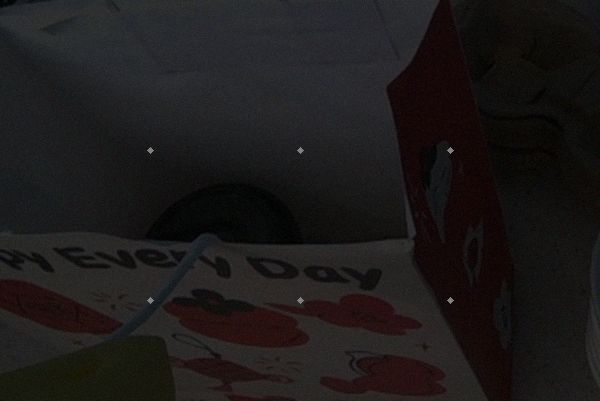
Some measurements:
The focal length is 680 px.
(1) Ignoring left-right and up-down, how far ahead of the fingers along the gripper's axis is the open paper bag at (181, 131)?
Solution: 247 millimetres.
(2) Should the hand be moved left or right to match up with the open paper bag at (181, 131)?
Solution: Left.
